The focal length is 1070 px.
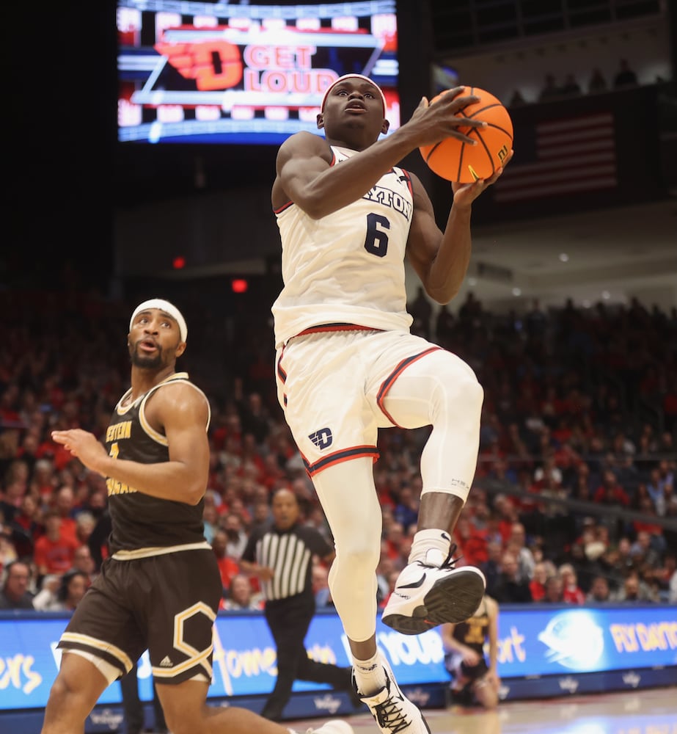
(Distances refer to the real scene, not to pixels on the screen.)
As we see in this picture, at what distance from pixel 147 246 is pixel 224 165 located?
2.60 metres

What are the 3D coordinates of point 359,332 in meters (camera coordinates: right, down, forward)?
(0.08, -0.13, 3.99)

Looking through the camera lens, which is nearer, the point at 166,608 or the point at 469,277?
the point at 166,608

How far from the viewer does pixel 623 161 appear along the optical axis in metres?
19.6

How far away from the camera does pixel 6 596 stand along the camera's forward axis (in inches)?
343

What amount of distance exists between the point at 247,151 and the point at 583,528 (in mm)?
10418

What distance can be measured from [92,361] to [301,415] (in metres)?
14.1

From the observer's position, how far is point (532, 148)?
66.4 ft

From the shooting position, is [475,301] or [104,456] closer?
[104,456]

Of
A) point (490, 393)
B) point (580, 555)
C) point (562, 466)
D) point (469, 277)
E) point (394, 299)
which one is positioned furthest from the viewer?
point (469, 277)

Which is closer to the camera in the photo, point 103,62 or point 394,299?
point 394,299

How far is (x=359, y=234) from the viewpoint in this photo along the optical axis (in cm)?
406

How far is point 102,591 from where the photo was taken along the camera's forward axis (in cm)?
456

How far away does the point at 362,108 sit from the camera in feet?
13.8

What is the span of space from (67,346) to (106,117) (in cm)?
627

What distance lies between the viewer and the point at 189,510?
4.65 m

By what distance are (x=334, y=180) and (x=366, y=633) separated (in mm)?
1666

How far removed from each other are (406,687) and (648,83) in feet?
48.3

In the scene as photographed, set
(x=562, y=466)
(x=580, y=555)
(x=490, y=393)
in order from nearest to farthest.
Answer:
(x=580, y=555) → (x=562, y=466) → (x=490, y=393)

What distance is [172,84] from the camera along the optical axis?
731 inches

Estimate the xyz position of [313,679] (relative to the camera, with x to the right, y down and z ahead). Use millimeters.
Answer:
(-194, 2430, 8297)

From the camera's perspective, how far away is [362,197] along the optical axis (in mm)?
4109

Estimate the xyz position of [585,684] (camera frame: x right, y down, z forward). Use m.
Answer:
(2.57, 3.30, 11.09)
